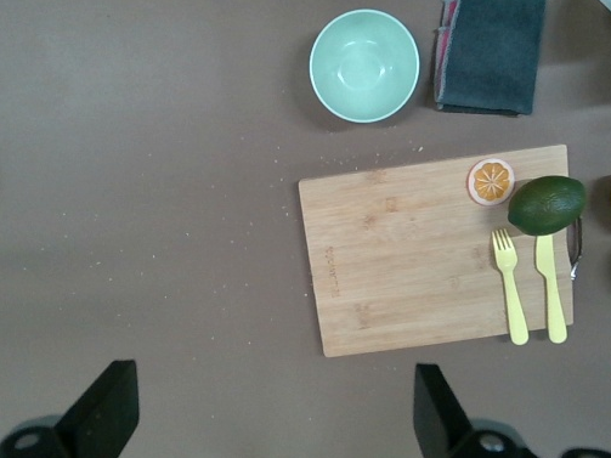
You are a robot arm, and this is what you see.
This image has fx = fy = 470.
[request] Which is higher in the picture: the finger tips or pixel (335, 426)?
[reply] the finger tips
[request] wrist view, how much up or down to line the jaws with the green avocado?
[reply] up 0.017 meters
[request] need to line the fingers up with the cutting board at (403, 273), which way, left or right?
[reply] right
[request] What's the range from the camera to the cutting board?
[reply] 0.594 meters
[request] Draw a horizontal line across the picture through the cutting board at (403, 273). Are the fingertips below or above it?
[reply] below
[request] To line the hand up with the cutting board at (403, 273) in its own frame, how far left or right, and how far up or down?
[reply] right 0.131 meters; down 0.079 meters
